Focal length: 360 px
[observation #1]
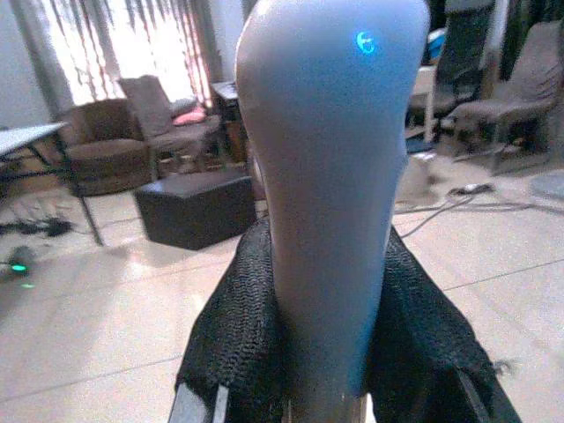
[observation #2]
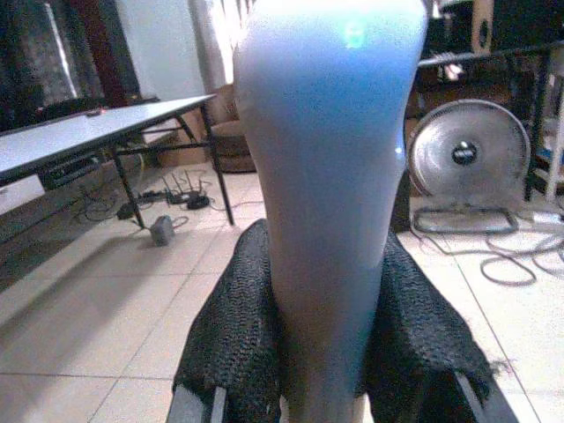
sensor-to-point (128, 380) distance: 96 cm
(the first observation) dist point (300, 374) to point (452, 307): 3 cm
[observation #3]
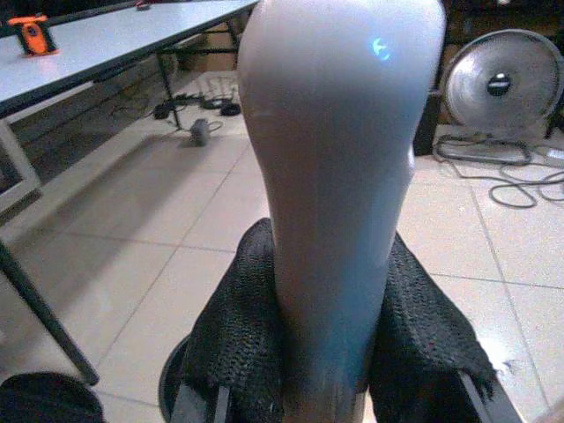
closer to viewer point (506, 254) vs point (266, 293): point (266, 293)
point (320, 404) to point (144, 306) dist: 103 cm
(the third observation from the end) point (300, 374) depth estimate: 7 cm
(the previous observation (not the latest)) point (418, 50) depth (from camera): 6 cm
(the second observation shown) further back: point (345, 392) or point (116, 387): point (116, 387)
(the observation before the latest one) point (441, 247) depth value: 128 cm
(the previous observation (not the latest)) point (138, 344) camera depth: 107 cm
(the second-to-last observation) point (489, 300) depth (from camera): 101 cm
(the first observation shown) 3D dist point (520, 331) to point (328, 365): 120 cm
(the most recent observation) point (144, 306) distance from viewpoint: 100 cm
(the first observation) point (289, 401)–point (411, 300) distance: 3 cm
